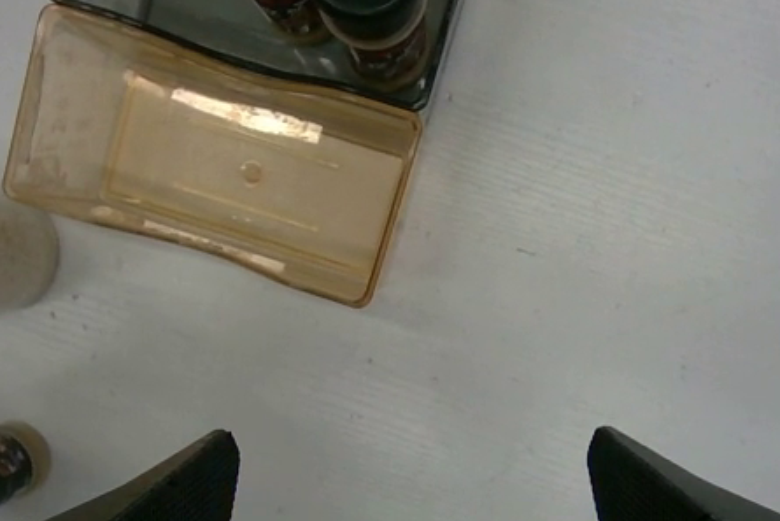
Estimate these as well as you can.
what sideways move puts the gripper in line with the tan tray at (246, 114)? Answer: Just about 3.3 inches left.
What is the projected distance from the fingertips to the tan tray at (246, 114) along the approach direction? Answer: 8.6 inches forward.
